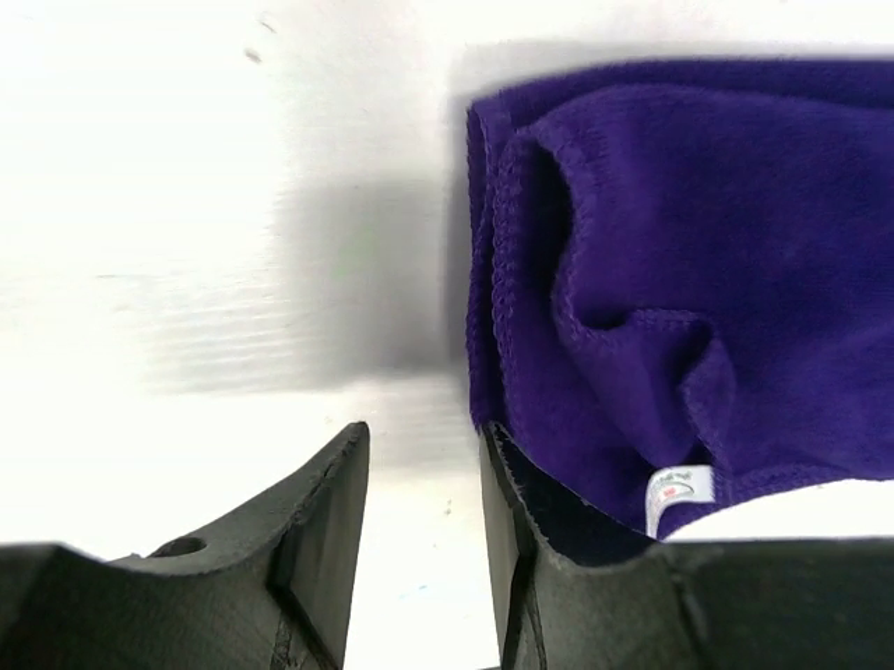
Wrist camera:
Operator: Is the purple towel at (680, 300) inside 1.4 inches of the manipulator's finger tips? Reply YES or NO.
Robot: NO
